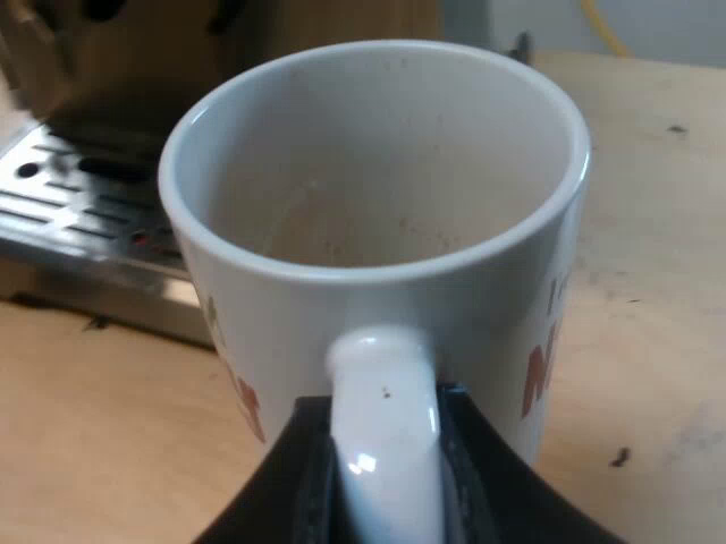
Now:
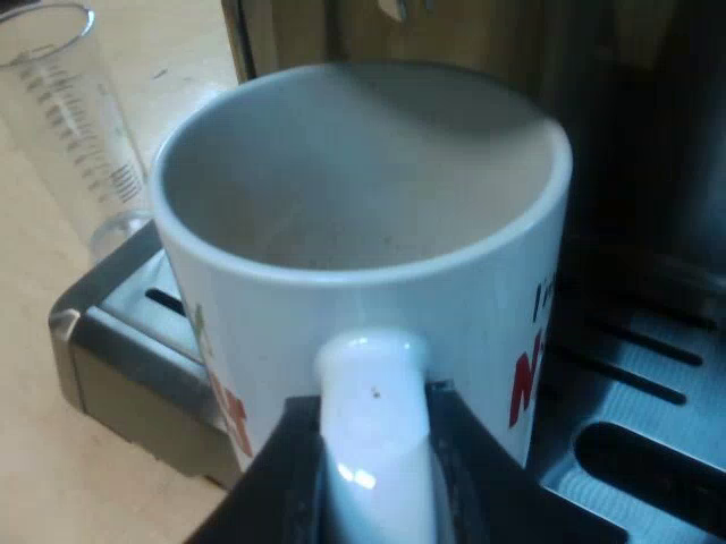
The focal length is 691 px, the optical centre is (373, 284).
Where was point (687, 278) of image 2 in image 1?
hidden
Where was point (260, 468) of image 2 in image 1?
on the gripper
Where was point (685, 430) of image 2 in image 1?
hidden
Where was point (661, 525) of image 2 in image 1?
hidden
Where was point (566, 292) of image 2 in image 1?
hidden
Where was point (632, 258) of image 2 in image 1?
hidden
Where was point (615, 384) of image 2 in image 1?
hidden
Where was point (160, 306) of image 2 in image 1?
out of view
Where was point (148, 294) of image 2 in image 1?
out of view
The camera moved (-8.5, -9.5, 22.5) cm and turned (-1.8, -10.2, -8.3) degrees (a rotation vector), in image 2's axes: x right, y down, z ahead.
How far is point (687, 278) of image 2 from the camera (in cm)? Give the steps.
Match in image 1: hidden, so can't triangulate
Estimated depth ≈ 22.8 cm
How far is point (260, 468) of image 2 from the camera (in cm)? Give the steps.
Match in image 1: it moves with the camera, so can't triangulate
Estimated depth ≈ 8.3 cm
